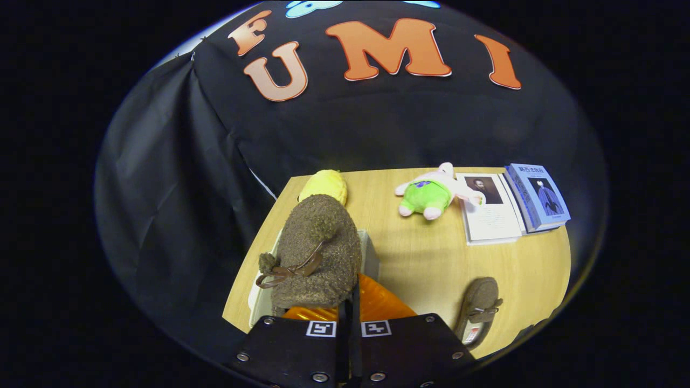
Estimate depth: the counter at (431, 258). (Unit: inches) 14.9 in
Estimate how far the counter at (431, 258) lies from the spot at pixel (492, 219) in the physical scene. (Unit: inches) 8.2 in
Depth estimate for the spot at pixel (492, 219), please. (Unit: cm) 35.2 cm
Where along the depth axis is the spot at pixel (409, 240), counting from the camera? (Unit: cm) 43.4 cm
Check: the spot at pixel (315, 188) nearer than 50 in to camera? yep
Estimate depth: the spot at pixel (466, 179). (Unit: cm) 47.7 cm
